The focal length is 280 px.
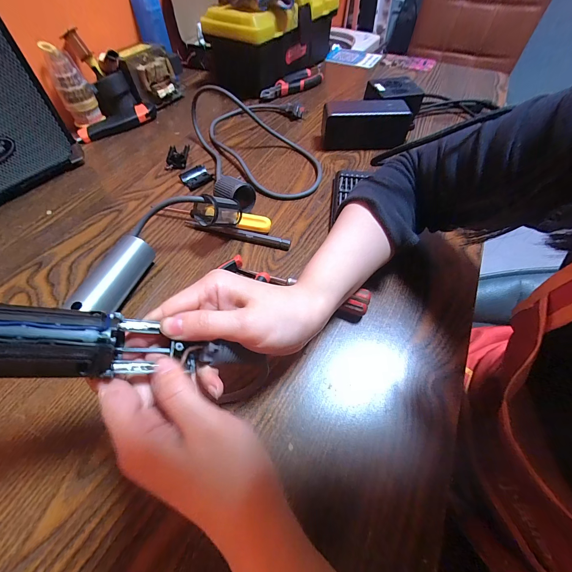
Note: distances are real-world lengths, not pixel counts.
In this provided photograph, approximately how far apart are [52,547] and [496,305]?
2.097 ft

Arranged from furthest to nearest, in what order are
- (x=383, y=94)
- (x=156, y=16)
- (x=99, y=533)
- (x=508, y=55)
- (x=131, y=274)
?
(x=508, y=55)
(x=156, y=16)
(x=383, y=94)
(x=131, y=274)
(x=99, y=533)

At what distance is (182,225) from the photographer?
14.14 inches

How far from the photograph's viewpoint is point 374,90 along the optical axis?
1.547 feet

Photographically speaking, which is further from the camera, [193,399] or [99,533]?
[99,533]

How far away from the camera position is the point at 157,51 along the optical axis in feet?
1.633

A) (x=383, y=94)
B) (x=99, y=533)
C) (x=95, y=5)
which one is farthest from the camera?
(x=95, y=5)

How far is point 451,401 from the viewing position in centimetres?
23.8

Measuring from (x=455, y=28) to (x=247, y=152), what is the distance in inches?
36.65

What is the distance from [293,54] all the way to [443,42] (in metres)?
0.666

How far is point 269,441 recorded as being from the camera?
218mm

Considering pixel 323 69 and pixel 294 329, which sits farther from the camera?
pixel 323 69

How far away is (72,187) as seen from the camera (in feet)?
1.314

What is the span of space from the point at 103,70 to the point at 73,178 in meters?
0.217

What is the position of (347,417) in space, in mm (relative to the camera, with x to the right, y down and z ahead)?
(50, 109, 231)

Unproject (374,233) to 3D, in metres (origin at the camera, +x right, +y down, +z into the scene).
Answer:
(0.080, -0.047, 0.257)

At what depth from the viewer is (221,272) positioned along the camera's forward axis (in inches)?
7.49

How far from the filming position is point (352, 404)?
0.778ft

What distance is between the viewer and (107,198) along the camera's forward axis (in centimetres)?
38.7

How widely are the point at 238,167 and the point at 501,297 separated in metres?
0.504

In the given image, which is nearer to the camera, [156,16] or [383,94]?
[383,94]

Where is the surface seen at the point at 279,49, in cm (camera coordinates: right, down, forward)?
(-1.4, -44.6, 53.8)

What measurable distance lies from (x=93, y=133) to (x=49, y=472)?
0.496m
